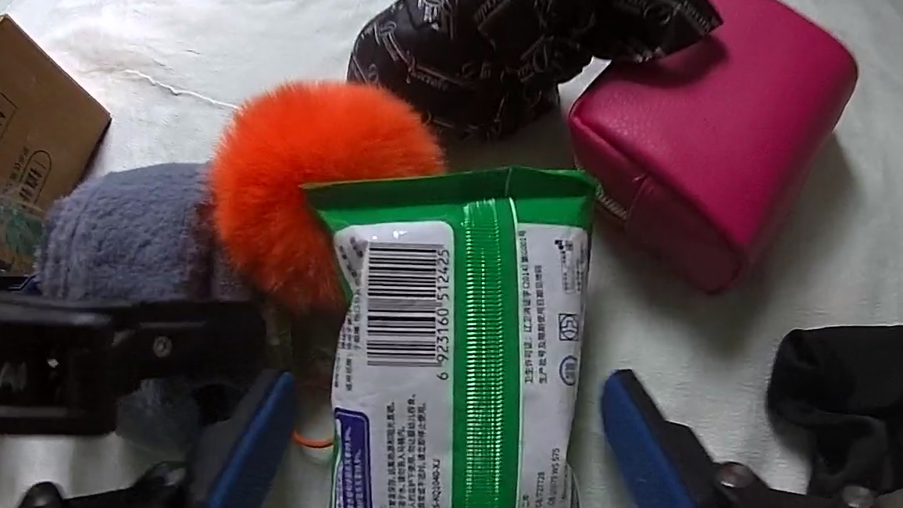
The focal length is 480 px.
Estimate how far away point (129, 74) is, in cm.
23.5
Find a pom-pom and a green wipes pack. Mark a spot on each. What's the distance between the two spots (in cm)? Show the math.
Pom-pom: at (301, 174), depth ≈ 11.5 cm
Green wipes pack: at (461, 375), depth ≈ 9.7 cm
Offset in the image plane ≈ 6.0 cm
Depth offset = 11.5 - 9.7 = 1.8 cm
Straight-line distance = sqrt(offset in the image plane^2 + depth offset^2) = sqrt(6.0^2 + 1.8^2) = 6.3 cm
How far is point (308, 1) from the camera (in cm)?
21.9
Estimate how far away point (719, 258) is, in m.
0.109
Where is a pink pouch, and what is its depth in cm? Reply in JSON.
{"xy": [719, 156], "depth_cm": 10.5}
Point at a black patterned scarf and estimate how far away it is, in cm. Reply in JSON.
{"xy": [508, 39], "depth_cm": 12.4}
